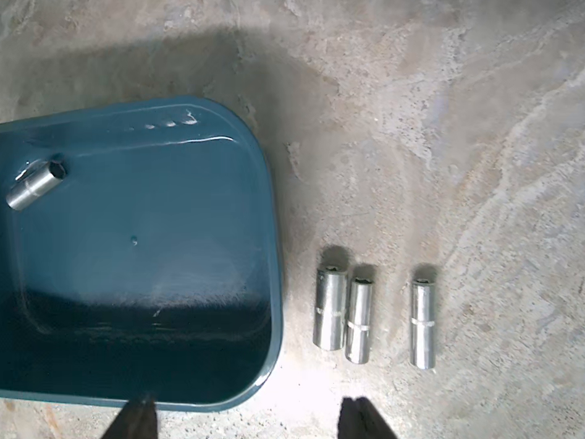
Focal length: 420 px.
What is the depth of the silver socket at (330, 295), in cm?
25.1
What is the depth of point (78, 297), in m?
0.317
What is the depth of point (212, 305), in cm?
29.0
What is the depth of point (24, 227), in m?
0.327
